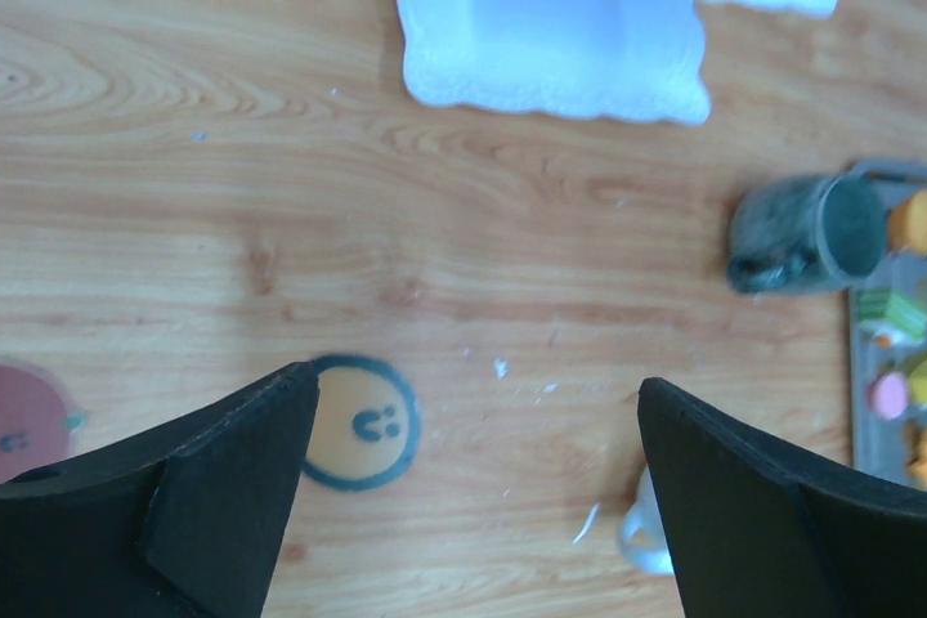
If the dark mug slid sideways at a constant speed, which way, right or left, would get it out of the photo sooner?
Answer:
right
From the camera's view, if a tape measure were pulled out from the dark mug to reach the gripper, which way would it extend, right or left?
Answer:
left
